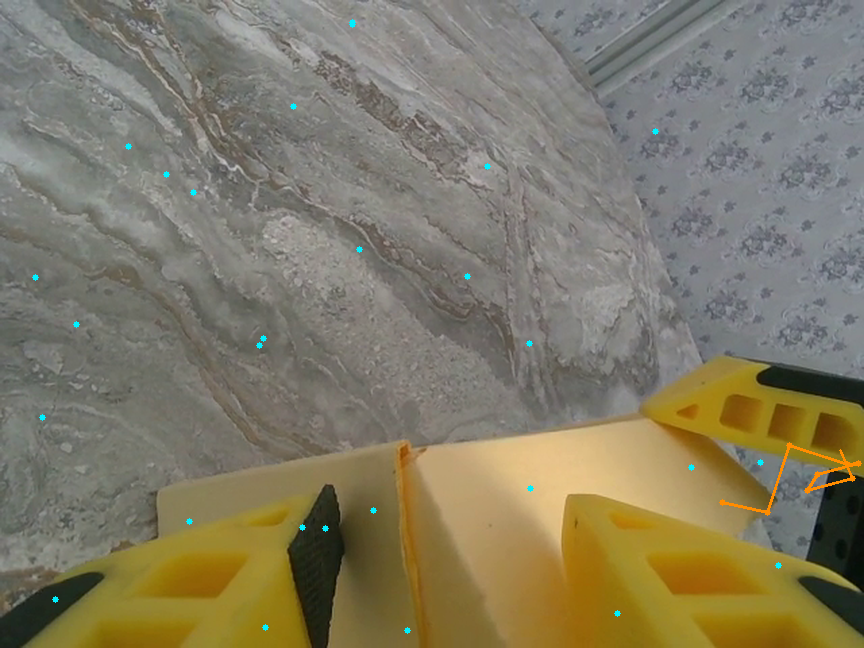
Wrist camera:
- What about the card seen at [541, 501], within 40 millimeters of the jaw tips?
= yes
